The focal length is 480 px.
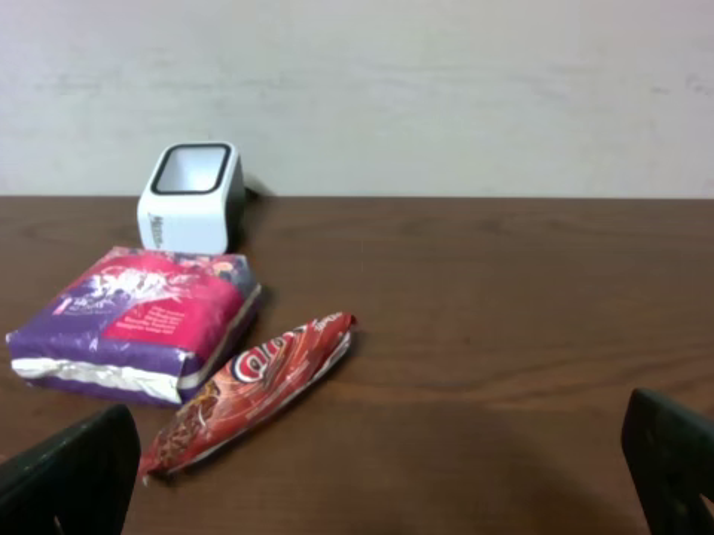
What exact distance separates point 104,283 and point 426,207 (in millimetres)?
360

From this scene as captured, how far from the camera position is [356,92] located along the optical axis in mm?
547

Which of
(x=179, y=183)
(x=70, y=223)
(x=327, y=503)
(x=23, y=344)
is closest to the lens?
(x=327, y=503)

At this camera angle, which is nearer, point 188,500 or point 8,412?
point 188,500

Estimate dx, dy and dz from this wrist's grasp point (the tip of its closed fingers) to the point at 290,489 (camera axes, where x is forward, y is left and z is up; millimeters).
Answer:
(174, 39, -89)

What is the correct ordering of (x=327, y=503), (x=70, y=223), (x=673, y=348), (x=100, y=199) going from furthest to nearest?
(x=100, y=199)
(x=70, y=223)
(x=673, y=348)
(x=327, y=503)

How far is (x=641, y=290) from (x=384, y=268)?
9.05 inches

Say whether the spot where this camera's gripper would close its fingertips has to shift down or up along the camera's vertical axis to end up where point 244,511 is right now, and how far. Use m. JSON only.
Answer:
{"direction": "down", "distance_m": 0.096}

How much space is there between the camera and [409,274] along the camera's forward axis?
0.452 m

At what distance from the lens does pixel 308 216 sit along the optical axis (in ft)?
1.872

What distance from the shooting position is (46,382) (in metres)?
0.326

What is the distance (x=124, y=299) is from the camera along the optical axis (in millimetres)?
328

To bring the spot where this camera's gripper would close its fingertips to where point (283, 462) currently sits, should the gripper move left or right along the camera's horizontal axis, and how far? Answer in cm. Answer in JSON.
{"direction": "left", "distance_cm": 4.5}

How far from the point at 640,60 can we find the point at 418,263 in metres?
0.326

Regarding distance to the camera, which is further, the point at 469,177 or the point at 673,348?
the point at 469,177

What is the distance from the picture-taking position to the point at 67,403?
0.333 metres

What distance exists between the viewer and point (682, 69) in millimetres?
500

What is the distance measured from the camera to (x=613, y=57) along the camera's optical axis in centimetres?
50.1

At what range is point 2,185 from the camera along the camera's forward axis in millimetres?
660

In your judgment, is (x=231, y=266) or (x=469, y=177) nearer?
(x=231, y=266)

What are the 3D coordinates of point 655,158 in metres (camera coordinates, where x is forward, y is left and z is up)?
(0.550, -0.349, 0.128)

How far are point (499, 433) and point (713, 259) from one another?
0.322 metres

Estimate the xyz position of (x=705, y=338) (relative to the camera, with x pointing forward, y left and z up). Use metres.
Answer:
(0.358, -0.266, -0.054)

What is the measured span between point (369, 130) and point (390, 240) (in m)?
0.146

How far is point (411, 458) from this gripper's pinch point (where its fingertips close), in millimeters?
204

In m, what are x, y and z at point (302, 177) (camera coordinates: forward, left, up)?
(0.609, 0.068, 0.113)

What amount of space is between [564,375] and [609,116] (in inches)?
13.60
